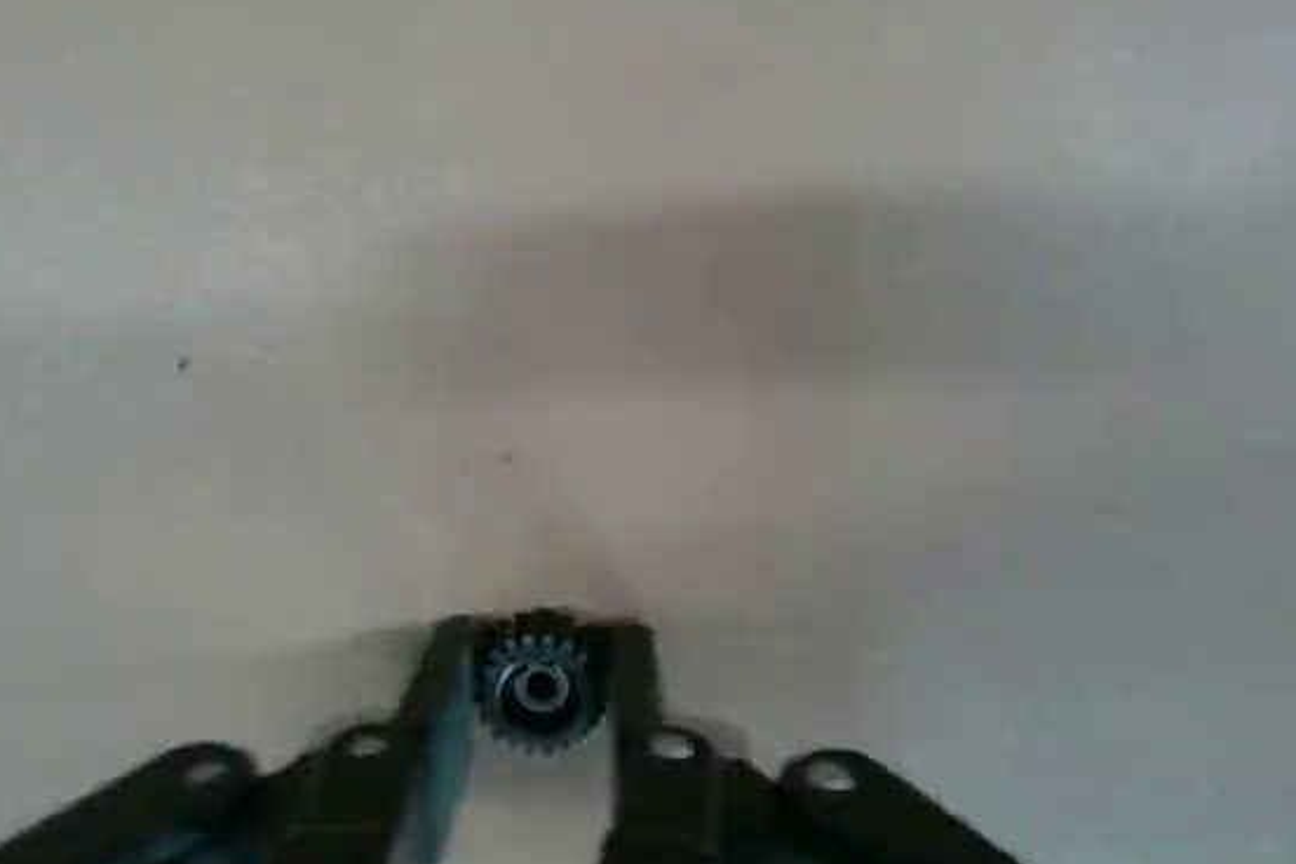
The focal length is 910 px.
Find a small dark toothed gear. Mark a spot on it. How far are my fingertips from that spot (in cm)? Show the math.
Where the fingertips would meet: at (542, 672), depth ≈ 15.6 cm
Small dark toothed gear: at (536, 675), depth ≈ 14.9 cm
Ahead = object depth − fingertip depth = 14.9 − 15.6 = -0.7 cm
Right of the fingertips ≈ -0.1 cm
Down from the fingertips ≈ -0.2 cm
Distance = √(ahead² + right² + down²) = √((-0.7)² + (-0.1)² + (-0.2)²) = 0.7 cm
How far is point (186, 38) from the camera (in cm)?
14.7
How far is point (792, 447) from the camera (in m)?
0.152
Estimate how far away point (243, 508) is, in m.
0.156
